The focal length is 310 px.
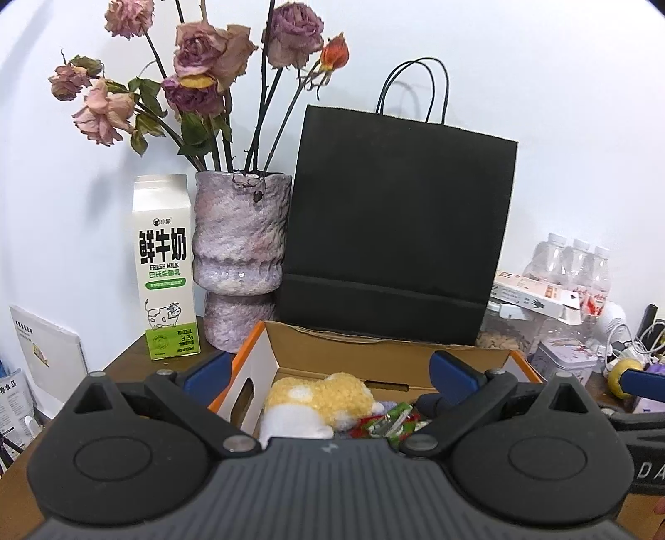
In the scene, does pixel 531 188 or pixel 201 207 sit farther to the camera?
pixel 531 188

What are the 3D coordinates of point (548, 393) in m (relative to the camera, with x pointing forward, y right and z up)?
(0.072, 0.065, -0.035)

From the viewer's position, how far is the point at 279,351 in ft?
1.217

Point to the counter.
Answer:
(133,357)

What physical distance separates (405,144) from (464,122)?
162 millimetres

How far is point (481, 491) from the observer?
42 mm

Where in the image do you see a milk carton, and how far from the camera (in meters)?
(166, 266), 0.331 meters

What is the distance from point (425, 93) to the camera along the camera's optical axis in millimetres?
384

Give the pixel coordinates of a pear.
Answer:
[614,381]

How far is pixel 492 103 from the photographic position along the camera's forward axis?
1.228ft

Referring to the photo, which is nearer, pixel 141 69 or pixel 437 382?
pixel 437 382

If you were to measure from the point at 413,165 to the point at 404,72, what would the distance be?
0.188 meters

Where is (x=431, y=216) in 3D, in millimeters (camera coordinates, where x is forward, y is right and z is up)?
(330, 112, 68)

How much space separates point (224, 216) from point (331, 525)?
33.6cm

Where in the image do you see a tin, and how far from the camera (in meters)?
(567, 357), 0.348 meters

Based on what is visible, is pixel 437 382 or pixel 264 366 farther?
pixel 264 366

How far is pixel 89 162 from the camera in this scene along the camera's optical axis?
45.1 centimetres

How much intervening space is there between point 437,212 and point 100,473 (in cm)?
35.0

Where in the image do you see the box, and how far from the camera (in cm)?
(391,353), 36.0 cm

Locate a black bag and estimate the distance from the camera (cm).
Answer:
(395, 224), 33.9 cm

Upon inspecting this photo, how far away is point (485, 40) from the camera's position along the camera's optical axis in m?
0.338

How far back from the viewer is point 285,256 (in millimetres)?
360

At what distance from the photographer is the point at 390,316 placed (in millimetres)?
365
